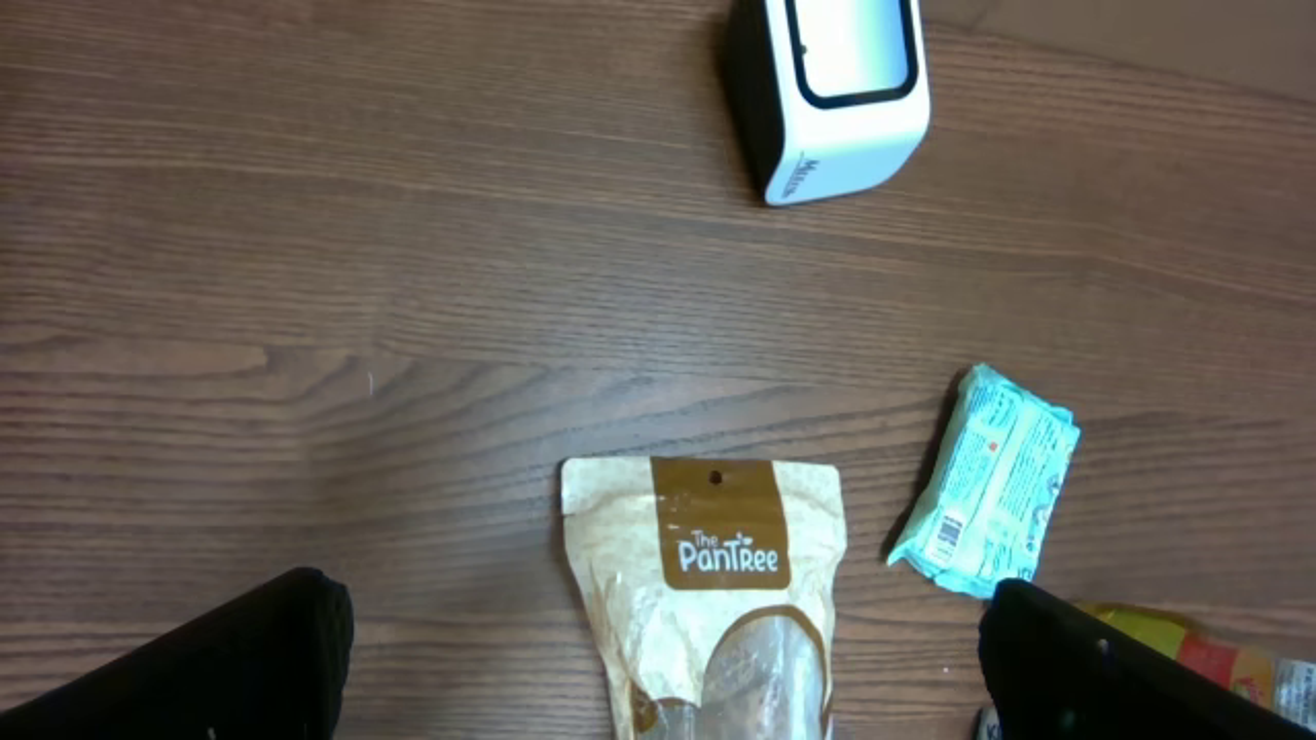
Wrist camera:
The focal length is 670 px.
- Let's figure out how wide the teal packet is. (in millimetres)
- 71mm.
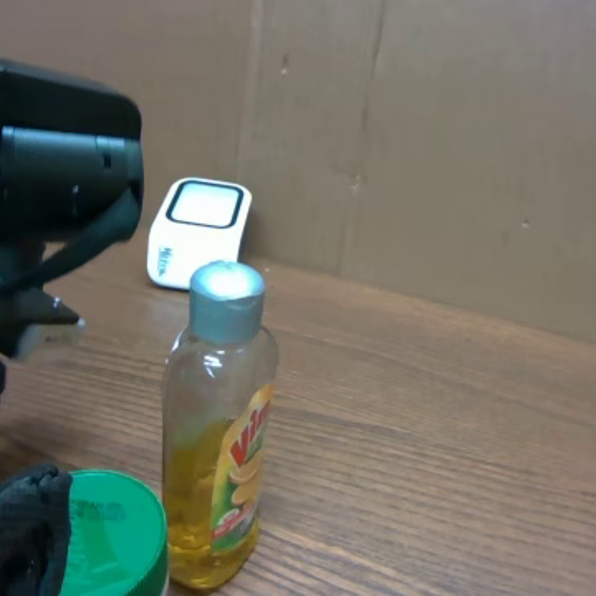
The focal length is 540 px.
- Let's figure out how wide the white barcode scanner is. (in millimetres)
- 90mm.
